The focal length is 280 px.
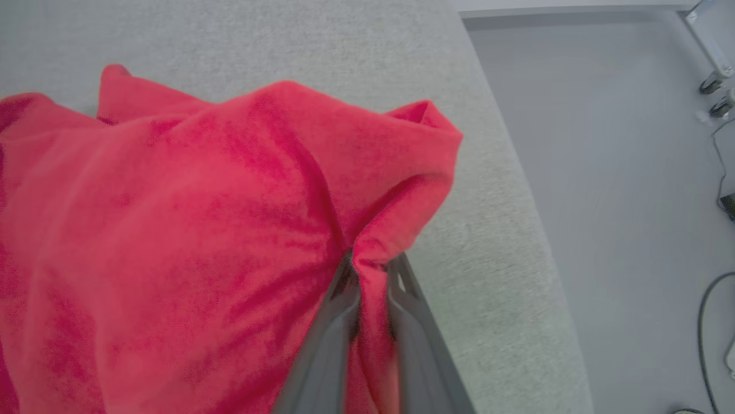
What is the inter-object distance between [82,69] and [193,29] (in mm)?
84

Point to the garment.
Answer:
(173, 219)

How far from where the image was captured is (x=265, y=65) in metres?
0.206

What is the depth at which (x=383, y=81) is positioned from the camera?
20.9 cm

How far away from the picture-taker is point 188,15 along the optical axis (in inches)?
8.83

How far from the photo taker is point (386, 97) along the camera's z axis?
8.03 inches

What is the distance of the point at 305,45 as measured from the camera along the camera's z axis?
21.7cm

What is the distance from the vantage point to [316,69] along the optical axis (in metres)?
0.207

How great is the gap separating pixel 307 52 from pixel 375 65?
0.053 m

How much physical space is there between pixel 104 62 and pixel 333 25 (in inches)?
6.86

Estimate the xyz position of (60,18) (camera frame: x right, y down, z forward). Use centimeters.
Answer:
(-25.4, -15.5, 21.5)

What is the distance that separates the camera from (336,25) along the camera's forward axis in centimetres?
22.9

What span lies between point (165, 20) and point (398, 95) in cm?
19.9

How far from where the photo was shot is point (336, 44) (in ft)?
0.721

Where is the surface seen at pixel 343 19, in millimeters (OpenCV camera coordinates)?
(-20, -155, 233)
